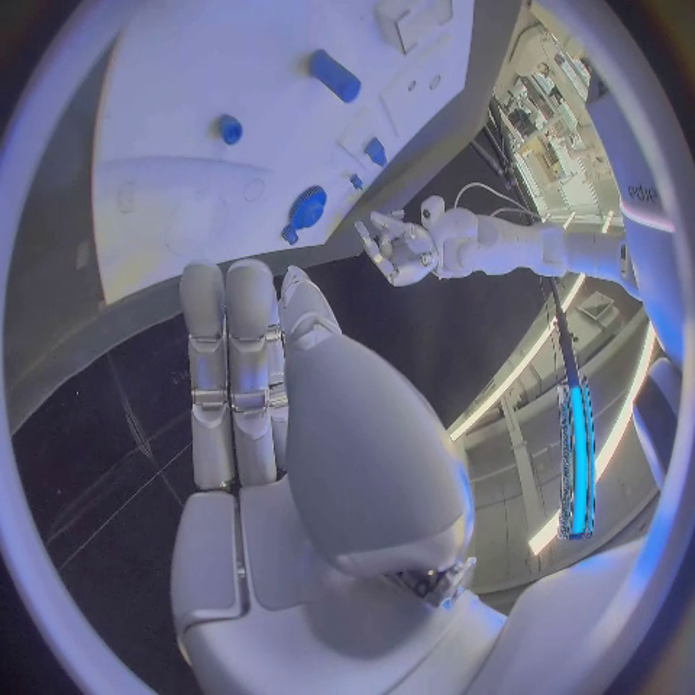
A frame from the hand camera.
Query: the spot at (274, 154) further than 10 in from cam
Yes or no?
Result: no
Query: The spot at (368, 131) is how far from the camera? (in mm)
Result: Looks like 192 mm.
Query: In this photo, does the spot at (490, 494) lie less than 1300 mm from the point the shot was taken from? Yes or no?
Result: no
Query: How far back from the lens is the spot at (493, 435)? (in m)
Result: Maybe 2.205 m.
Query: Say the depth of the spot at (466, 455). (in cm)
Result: It's about 232.7 cm away.
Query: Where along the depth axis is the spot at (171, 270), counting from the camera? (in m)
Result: It's about 0.153 m away.
